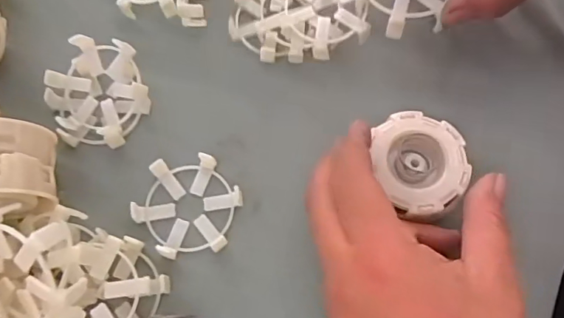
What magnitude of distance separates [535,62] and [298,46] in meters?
0.153

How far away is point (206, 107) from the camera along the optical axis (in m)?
0.309

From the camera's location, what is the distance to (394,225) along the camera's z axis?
0.697ft

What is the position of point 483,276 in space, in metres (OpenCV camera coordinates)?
(0.088, 0.051, 0.210)

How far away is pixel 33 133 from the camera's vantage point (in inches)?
9.76

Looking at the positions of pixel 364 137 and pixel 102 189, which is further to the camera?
pixel 102 189

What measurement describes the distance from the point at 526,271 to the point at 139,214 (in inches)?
8.44

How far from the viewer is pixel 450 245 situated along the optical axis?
0.259 metres

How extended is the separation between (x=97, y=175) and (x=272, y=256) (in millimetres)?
115

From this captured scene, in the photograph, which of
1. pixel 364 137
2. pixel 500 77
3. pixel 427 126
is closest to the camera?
pixel 364 137

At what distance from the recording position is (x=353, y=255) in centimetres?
21.1

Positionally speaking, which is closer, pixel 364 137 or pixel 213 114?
pixel 364 137

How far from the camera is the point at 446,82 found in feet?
1.014

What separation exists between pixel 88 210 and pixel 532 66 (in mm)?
287

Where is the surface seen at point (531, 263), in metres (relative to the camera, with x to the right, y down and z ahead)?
(0.134, 0.056, 0.257)

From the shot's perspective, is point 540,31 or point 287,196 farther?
point 540,31

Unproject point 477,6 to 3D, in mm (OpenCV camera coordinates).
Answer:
(107, -84, 263)

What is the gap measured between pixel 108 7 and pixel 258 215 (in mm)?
179

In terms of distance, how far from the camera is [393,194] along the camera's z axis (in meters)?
0.264

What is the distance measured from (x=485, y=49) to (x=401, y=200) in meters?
0.129

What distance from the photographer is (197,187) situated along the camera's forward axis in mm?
284

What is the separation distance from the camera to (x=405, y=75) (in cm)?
31.4

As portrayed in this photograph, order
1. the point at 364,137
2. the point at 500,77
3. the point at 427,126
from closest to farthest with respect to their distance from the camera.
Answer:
the point at 364,137, the point at 427,126, the point at 500,77
